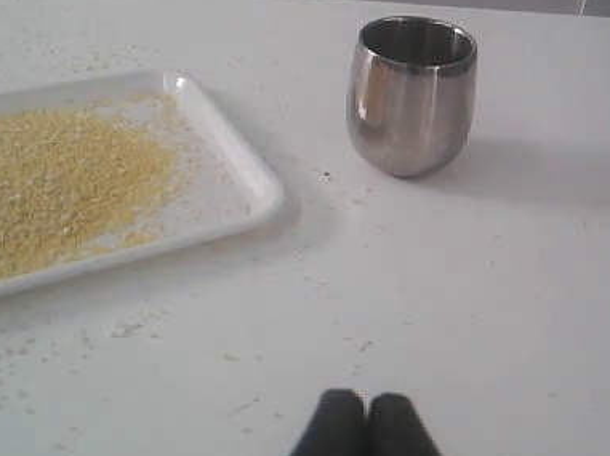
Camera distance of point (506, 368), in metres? 0.343
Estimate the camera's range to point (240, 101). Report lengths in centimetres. 54.9
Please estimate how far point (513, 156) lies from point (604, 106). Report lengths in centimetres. 10.6
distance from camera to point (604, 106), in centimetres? 54.8
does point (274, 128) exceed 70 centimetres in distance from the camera no
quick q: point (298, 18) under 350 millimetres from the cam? no
